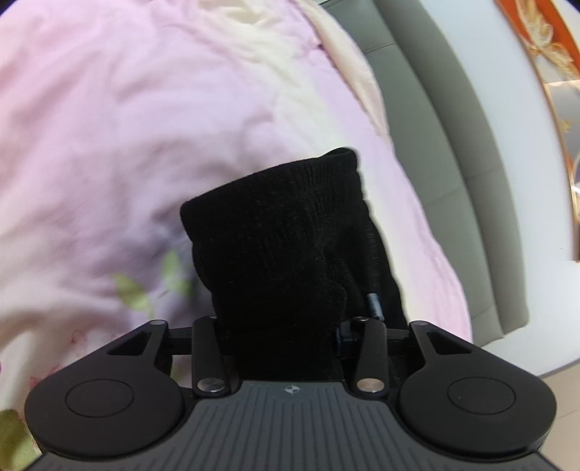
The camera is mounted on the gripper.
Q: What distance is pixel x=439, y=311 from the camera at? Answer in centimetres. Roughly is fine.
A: 72 centimetres.
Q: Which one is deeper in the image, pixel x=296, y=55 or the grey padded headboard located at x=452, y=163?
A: The grey padded headboard located at x=452, y=163.
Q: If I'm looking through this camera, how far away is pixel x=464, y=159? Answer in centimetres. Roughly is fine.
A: 89 centimetres.
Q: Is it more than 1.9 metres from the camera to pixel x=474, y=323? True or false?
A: False.
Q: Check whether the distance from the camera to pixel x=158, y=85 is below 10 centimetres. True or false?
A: False.
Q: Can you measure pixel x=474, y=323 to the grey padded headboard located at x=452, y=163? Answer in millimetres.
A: 799 millimetres.
